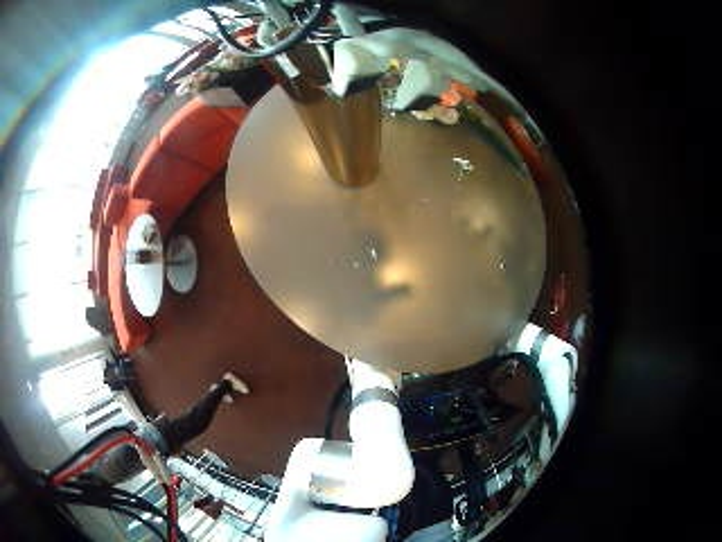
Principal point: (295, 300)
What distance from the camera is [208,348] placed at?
166.5 centimetres

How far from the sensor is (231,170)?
1.159 feet

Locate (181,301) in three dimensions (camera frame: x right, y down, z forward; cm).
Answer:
(-126.2, 0.6, 169.9)

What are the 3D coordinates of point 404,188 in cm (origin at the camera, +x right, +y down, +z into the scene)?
(20.9, -21.0, 24.0)

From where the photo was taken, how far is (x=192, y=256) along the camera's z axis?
4.779 feet

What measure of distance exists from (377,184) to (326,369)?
4.140 feet

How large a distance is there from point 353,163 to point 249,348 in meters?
1.503

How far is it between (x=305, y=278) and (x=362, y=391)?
0.819ft

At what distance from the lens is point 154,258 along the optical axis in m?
1.031

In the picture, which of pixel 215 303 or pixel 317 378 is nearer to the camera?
pixel 317 378

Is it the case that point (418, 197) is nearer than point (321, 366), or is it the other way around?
point (418, 197)

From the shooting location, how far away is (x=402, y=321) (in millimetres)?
287

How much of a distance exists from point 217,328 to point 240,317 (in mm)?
325

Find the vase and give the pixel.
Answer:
(339,125)

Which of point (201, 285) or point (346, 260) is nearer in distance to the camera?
point (346, 260)

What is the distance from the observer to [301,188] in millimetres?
307

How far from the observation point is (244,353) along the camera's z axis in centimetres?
149.5

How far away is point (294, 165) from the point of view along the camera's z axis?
0.301m
